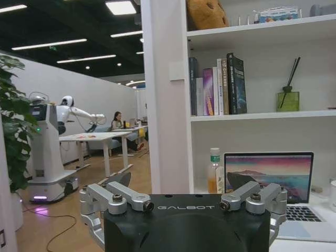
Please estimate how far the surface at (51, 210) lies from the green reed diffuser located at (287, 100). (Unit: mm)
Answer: It's about 2739 mm.
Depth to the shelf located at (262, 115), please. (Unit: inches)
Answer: Estimated at 31.6 in.
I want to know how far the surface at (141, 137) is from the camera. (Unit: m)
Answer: 6.397 m, roughly.
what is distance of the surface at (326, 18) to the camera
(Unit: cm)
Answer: Close to 73.2 cm.
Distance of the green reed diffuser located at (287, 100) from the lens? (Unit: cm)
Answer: 96.5 cm or so.
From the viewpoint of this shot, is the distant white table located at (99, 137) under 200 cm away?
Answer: no
